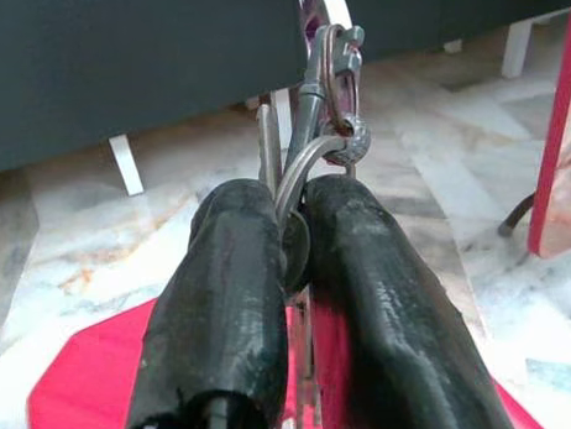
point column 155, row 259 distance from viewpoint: 40.1 in
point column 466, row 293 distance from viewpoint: 35.9 in
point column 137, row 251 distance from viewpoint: 41.0 in
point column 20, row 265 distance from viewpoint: 40.6 in
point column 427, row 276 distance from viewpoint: 2.6 in
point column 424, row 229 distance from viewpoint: 40.6 in
